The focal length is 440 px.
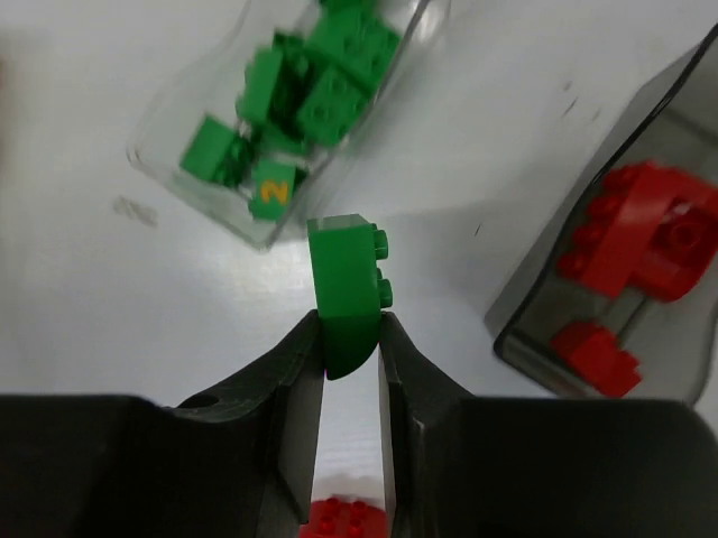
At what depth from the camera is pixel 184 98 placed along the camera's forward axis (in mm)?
261

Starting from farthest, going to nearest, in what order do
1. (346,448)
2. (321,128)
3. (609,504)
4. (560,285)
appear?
(346,448), (560,285), (321,128), (609,504)

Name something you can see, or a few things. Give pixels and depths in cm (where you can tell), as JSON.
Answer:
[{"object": "smoky tub", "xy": [527, 319]}, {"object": "dark green brick", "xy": [346, 280], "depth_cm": 13.2}, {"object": "clear tub", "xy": [168, 166]}, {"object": "red bricks", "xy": [640, 224], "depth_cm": 20.4}]

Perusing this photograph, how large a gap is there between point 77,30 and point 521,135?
0.892ft

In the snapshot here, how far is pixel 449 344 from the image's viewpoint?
9.88 inches

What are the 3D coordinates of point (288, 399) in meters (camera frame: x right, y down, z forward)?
(-0.014, 0.023, 0.077)

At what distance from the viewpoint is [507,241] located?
24.4cm

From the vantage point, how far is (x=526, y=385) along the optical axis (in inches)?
9.74

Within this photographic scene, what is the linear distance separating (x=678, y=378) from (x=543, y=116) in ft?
0.527

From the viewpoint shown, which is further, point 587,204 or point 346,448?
point 346,448

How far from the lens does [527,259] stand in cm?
24.1

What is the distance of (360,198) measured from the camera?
0.827ft

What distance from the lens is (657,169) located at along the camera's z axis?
20.1 centimetres

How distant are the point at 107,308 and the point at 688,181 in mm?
329

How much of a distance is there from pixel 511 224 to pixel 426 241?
0.155ft

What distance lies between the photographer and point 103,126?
268 millimetres

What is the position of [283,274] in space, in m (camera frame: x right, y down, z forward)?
(-0.050, 0.005, 0.260)

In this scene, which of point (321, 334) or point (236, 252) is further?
point (236, 252)
